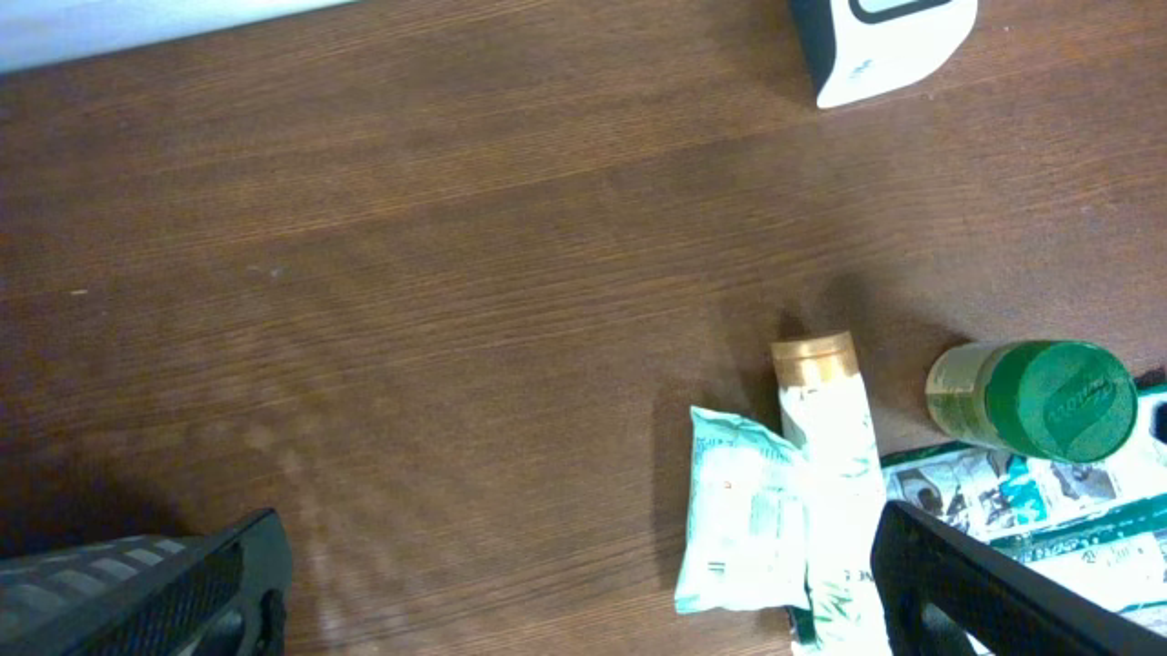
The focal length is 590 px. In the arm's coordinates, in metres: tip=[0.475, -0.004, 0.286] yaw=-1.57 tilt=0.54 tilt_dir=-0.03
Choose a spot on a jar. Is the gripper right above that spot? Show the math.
Jar: pixel (1034, 399)
Going straight down, the gripper lands at: (572, 417)
Offset right in the picture: about 0.246 m
Offset up in the picture: about 0.017 m
Picture right, in the arm's axes = (cos(yaw), sin(yaw)) = (cos(-1.57), sin(-1.57)) = (0.001, -1.000)
Picture up, in the arm's axes = (-sin(yaw), cos(yaw)) = (1.000, 0.001)
Move = offset right * picture right + offset up * picture up = 0.246 * (0.001, -1.000) + 0.017 * (1.000, 0.001) = (0.017, -0.246) m
New position = tip + move = (0.475, -0.004) + (0.017, -0.246) = (0.492, -0.250) m
Length of the move = sqrt(0.017^2 + (-0.246)^2) = 0.247 m
Lined up (within 0.02 m)? 0.247 >= 0.02, so no
